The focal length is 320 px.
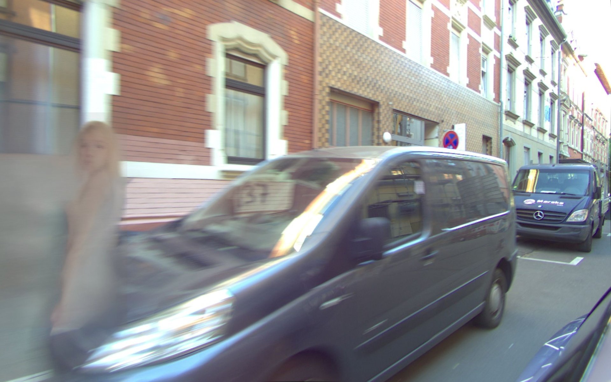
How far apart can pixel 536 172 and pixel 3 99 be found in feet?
44.9

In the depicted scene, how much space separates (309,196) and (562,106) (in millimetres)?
28286

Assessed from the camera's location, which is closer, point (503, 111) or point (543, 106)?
point (503, 111)

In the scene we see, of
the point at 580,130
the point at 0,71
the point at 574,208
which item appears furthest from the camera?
the point at 580,130

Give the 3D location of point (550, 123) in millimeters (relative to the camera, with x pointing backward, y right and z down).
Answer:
(-20810, 16420, -4044)

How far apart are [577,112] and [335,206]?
33293mm

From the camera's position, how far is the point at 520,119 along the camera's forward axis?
54.9ft

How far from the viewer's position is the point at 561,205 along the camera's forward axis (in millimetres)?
7926

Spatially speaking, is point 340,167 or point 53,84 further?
point 53,84

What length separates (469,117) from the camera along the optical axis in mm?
12450

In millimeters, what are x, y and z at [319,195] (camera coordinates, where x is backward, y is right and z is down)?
(-2016, 112, 50)

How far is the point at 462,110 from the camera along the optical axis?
12.0m

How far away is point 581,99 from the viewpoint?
27.7 metres

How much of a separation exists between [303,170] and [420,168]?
0.95 m

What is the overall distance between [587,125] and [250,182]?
38.2 meters

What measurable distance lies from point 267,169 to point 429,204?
4.53 feet

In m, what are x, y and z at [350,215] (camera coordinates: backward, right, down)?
(-3.24, 0.51, 0.28)

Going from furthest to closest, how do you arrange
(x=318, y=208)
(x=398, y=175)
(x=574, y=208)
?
(x=574, y=208) > (x=318, y=208) > (x=398, y=175)

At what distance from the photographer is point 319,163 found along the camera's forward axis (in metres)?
2.47

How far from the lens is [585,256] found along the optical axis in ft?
23.9

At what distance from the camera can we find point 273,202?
216cm

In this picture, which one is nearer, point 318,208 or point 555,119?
point 318,208

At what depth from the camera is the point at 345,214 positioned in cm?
321
